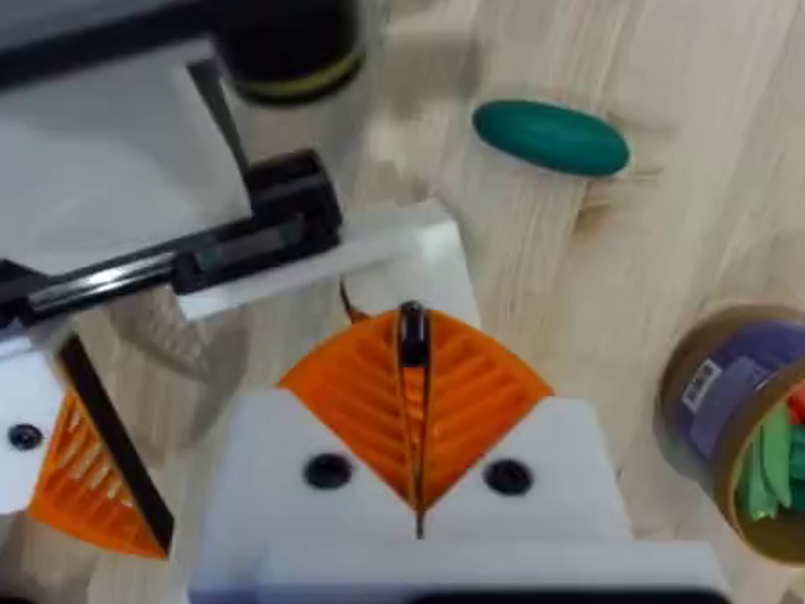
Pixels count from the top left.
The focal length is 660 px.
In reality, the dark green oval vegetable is 3 cm wide.
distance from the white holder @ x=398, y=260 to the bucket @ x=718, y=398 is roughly 27 cm
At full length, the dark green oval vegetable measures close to 9 cm.
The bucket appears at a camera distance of 38 cm.
